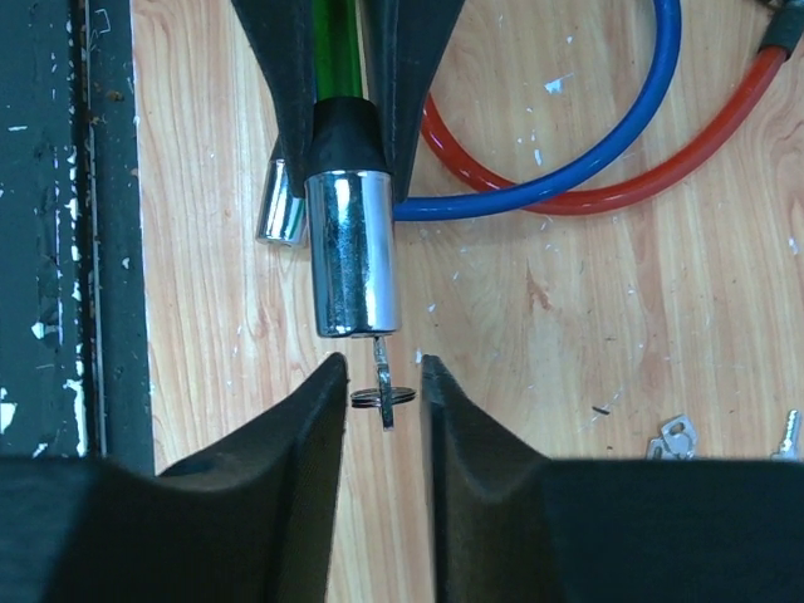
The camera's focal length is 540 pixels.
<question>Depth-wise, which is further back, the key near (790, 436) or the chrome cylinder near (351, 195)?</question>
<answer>The key.</answer>
